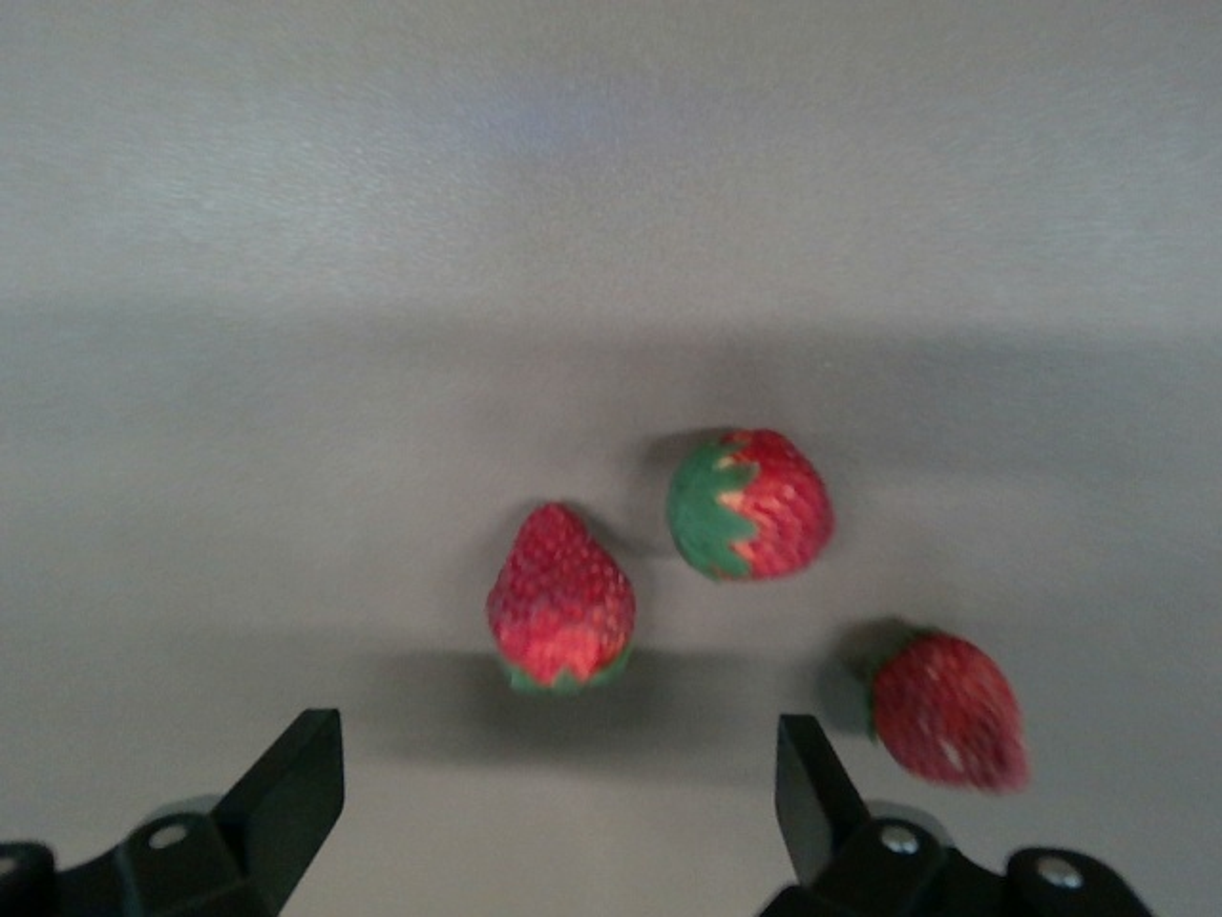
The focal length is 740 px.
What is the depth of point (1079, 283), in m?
0.150
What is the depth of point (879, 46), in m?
0.142
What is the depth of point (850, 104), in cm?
14.4
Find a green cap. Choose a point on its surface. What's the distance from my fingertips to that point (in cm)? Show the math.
Where the fingertips would meet: pixel (567, 730), depth ≈ 16.4 cm
Green cap: pixel (705, 512), depth ≈ 14.0 cm
Ahead = object depth − fingertip depth = 14.0 − 16.4 = -2.4 cm
Right of the fingertips ≈ 2.8 cm
Down from the fingertips ≈ -5.0 cm
Straight-line distance = √(ahead² + right² + down²) = √((-2.4)² + 2.8² + (-5.0)²) = 6.2 cm
